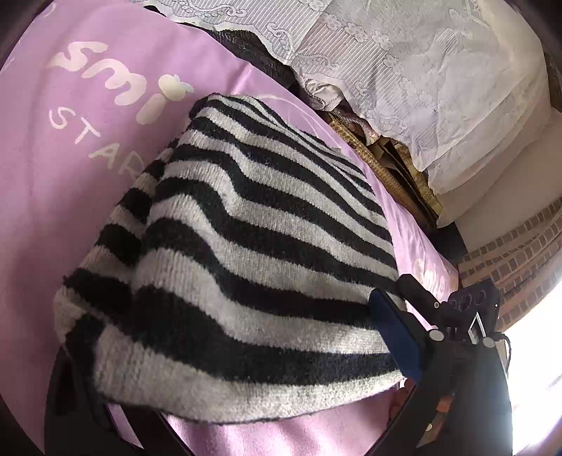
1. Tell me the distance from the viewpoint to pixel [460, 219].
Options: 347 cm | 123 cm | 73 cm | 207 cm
73 cm
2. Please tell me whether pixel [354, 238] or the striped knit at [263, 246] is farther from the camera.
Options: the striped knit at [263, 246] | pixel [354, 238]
pixel [354, 238]
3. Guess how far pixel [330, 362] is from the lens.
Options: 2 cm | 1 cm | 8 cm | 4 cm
8 cm
